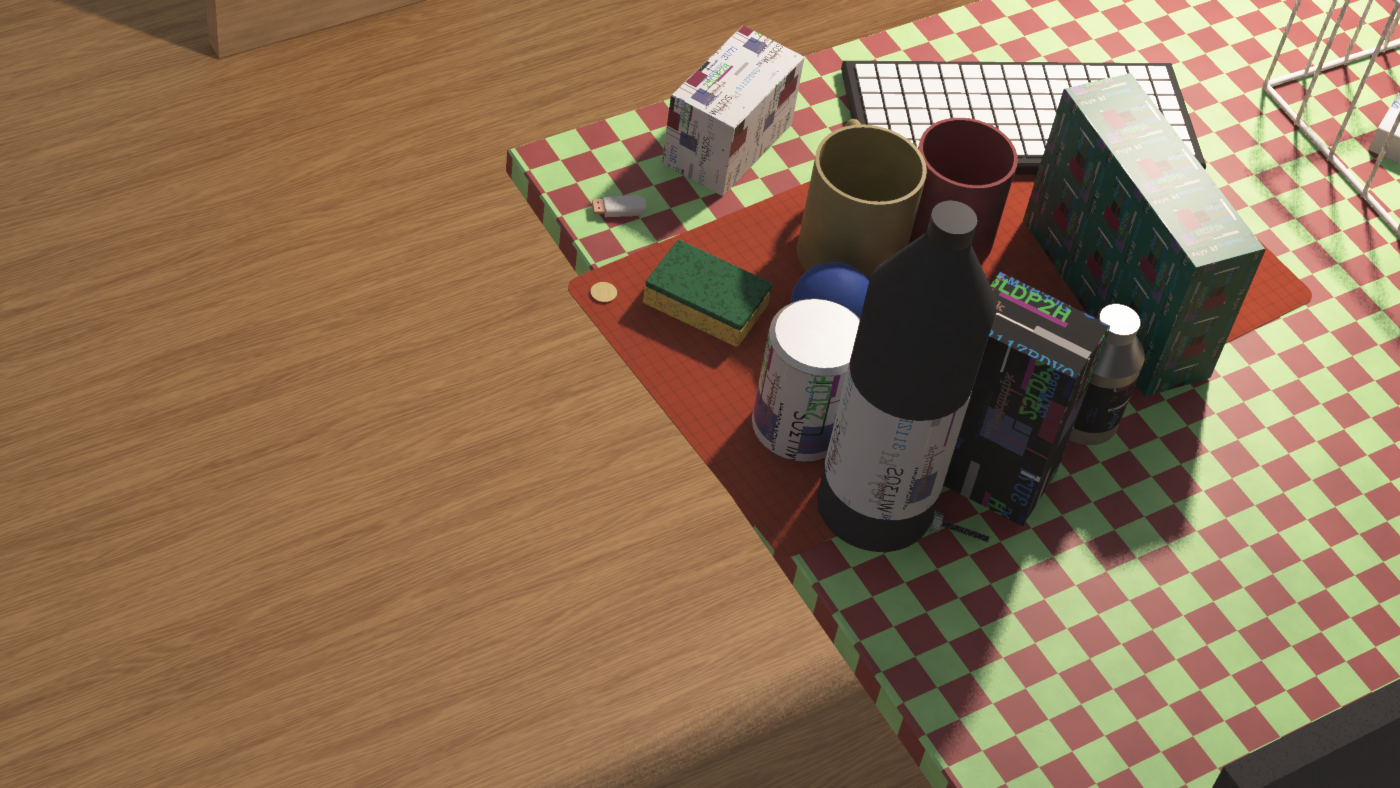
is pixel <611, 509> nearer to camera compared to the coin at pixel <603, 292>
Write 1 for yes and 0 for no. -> 0
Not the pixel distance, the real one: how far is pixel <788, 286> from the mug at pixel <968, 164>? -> 0.19m
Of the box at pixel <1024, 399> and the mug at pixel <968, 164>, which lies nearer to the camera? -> The box
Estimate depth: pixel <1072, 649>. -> 1.68m
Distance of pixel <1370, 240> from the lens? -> 1.98m
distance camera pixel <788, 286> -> 1.87m
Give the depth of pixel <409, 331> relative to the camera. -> 3.00m
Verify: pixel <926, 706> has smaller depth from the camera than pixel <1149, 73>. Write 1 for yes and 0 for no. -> 1
